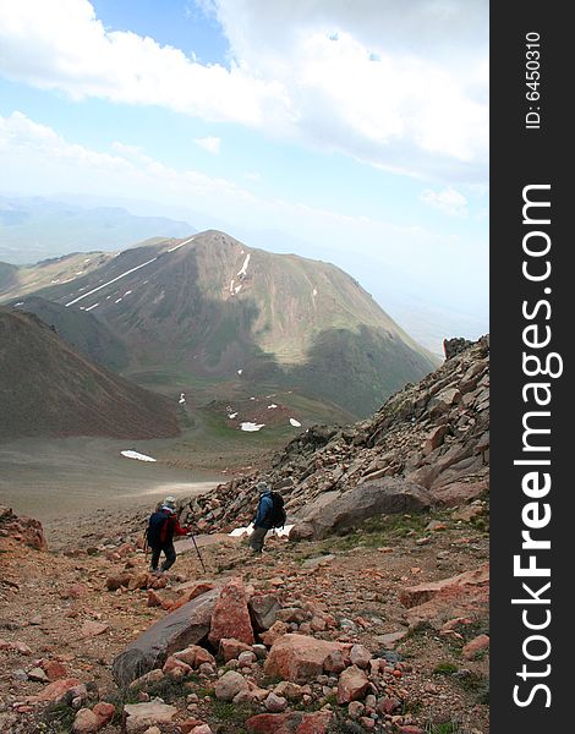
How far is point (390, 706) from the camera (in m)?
6.160
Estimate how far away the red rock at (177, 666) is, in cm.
700.8
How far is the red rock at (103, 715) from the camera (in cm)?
632.4
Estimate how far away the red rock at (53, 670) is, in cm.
794.1
